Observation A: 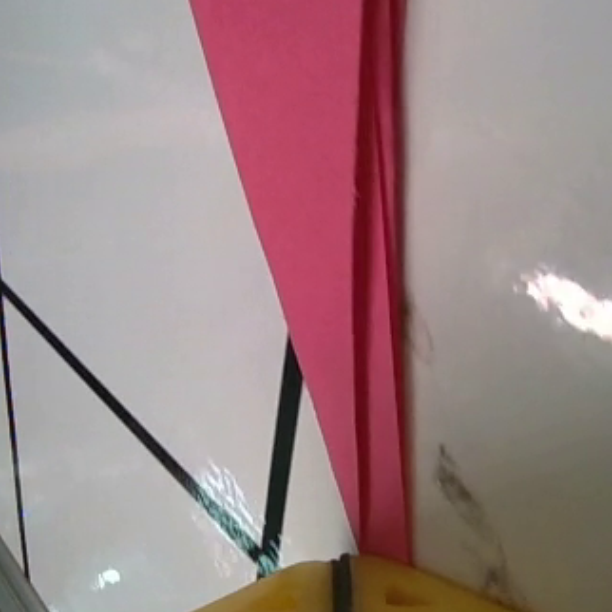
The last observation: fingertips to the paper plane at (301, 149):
0.5 centimeters to the left, then 5.4 centimeters up, then 1.0 centimeters forward
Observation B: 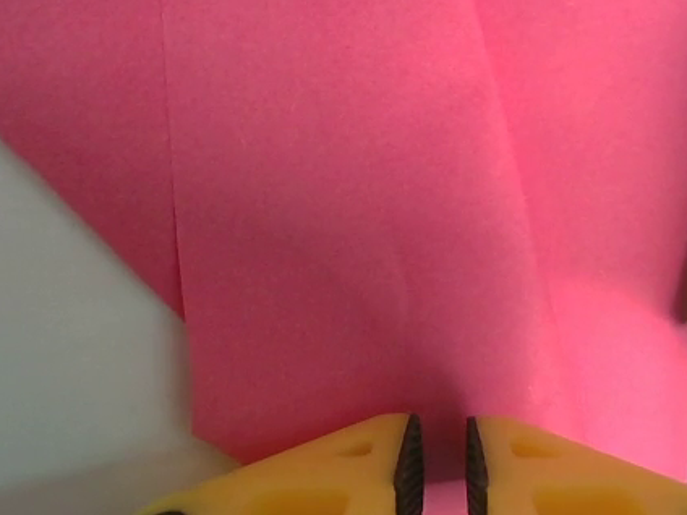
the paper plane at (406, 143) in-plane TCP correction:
0.5 centimeters to the left, then 4.1 centimeters up
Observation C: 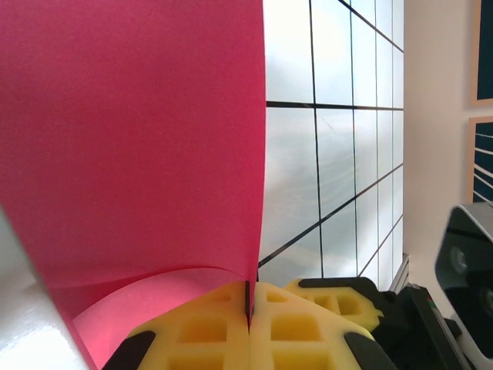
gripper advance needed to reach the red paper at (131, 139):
4.1 centimeters
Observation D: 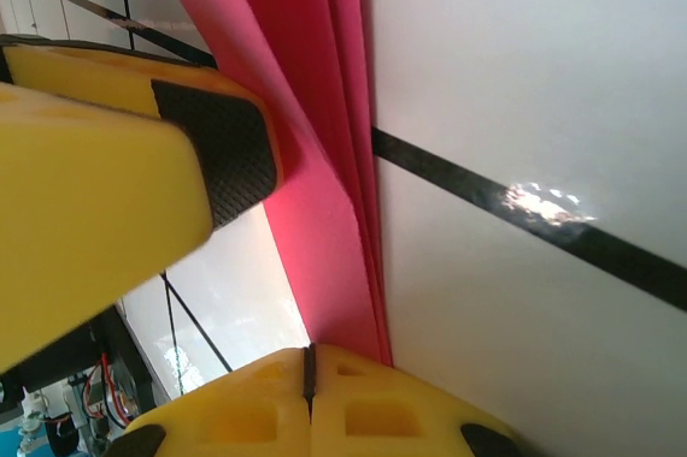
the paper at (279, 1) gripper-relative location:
0.5 centimeters to the left, then 6.7 centimeters up, then 0.4 centimeters forward
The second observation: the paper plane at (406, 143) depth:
8.8 centimeters
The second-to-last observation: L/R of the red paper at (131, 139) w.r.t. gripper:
left
